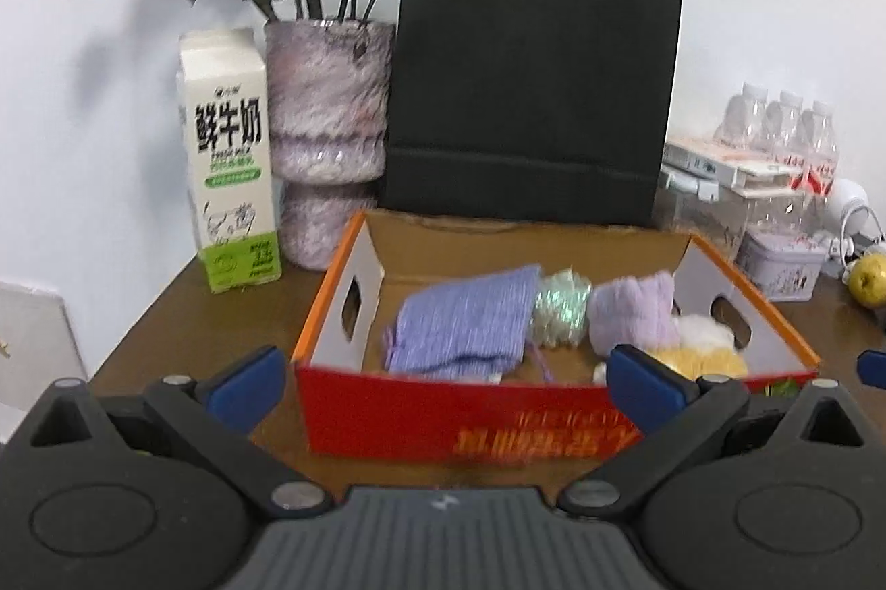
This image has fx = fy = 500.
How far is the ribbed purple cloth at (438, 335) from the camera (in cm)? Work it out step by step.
Physical size ≈ 9.8 cm
Opposite edges: (388, 346), (530, 317)
Size in the image = sqrt((530 - 388)^2 + (346 - 317)^2) = 145 px
Distance = focal length * physical size / size in the image = 500 * 9.8 / 145 = 33.8 cm
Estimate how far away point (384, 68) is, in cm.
44.0
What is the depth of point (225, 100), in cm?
38.2
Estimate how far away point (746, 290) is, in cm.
35.9
